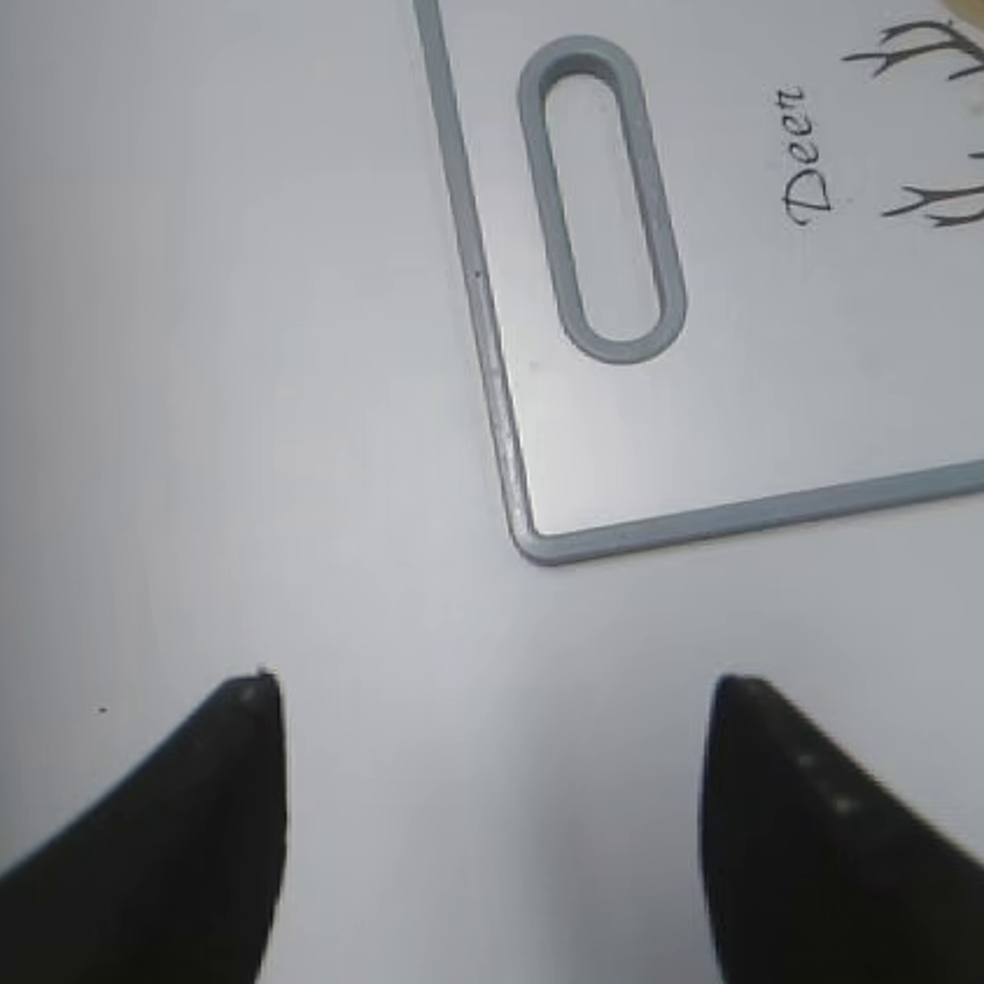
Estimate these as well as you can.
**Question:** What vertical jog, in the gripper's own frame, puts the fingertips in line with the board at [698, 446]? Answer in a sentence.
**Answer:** The gripper should go 47 mm down.

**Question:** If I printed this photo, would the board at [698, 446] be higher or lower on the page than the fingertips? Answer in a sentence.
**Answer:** The board at [698, 446] is higher in the photo.

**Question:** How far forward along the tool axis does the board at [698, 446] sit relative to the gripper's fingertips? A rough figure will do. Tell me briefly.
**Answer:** 229 mm in the pointing direction.

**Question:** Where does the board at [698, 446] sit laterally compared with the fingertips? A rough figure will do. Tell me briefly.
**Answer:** Maybe 66 mm to the right.

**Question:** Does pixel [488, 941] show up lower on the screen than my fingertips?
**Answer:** Yes.

